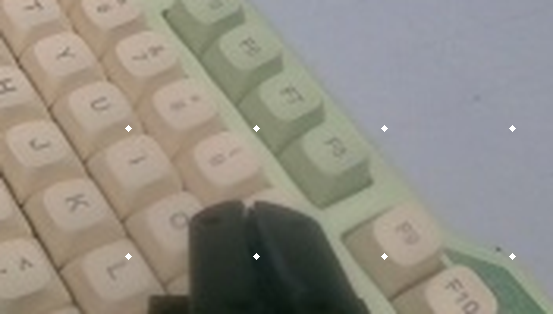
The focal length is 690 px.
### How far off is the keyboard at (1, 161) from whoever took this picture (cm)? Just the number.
15.4

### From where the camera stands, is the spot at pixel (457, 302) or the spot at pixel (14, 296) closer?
spot at pixel (14, 296)

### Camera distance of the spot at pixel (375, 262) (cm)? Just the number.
16.3

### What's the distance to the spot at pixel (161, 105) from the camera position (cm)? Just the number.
17.1

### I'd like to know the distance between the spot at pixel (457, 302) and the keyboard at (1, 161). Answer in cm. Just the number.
10.9

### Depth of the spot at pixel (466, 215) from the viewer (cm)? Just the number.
23.4

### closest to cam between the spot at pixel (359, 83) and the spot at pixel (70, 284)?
spot at pixel (70, 284)

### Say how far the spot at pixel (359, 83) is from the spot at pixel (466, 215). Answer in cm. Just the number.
6.3

